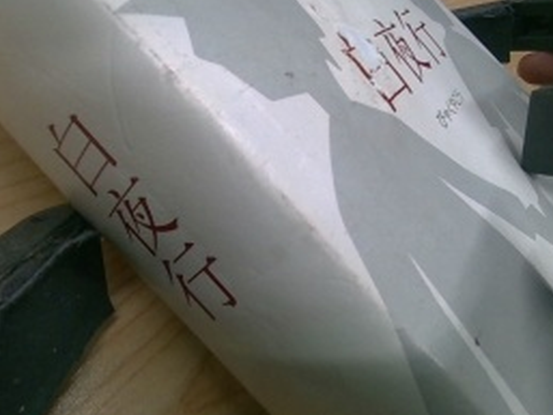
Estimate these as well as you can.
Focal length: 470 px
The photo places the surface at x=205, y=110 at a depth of 6 centimetres.
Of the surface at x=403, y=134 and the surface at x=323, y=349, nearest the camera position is the surface at x=323, y=349.
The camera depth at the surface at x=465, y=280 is 8 centimetres.
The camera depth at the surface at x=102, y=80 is 7 centimetres.
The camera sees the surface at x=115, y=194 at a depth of 7 centimetres.
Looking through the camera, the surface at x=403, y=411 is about 7 centimetres away.
